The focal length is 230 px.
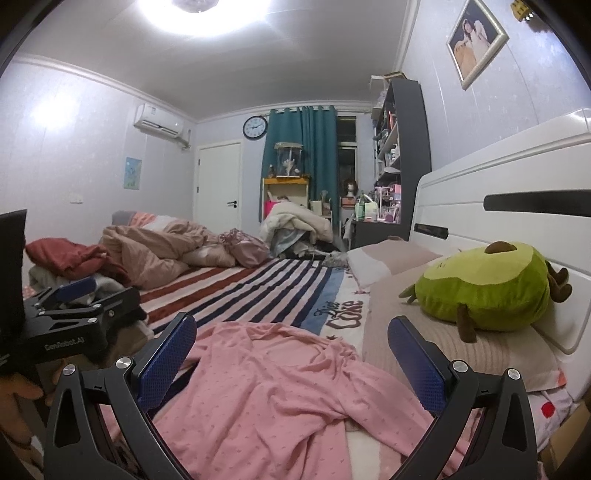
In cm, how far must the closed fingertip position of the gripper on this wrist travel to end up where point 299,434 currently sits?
24.6

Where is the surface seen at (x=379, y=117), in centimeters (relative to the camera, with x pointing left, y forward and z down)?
(-105.0, 218.8, -155.6)

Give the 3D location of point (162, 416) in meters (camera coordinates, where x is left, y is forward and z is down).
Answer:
(0.207, 0.252, 0.269)

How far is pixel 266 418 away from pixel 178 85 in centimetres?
365.8

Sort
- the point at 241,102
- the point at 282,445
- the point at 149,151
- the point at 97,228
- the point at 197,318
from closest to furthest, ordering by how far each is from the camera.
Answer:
the point at 282,445
the point at 197,318
the point at 97,228
the point at 149,151
the point at 241,102

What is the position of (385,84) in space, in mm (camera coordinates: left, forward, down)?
(-1103, 1923, -1919)

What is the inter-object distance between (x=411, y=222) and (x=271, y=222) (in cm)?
121.2

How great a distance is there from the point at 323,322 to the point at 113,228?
896 millimetres

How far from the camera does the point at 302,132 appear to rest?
121.04 inches

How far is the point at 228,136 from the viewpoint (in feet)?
11.37

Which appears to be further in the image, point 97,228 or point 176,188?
point 176,188

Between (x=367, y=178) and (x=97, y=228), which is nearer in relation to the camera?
(x=97, y=228)

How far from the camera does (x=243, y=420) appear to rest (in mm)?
278

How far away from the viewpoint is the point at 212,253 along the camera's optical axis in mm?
1279

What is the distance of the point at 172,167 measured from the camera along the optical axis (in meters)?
3.17

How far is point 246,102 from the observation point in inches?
121.53

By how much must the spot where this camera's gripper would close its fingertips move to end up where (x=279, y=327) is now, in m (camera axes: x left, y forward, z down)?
(0.031, 0.465, 0.171)

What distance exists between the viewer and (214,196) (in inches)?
143.85

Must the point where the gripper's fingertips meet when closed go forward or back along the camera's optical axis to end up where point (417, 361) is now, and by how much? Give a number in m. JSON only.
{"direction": "back", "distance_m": 0.049}

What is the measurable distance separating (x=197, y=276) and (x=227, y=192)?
9.078ft

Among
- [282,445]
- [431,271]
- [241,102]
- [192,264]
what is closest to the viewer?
[282,445]

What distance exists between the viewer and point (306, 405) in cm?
30.1

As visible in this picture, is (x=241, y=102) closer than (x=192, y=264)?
No

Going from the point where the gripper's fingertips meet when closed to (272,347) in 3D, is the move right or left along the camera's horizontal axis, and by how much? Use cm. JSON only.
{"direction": "left", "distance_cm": 4.4}

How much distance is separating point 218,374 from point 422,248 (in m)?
1.08

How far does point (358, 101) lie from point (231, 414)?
3862 mm

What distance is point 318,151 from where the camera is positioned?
9.966 ft
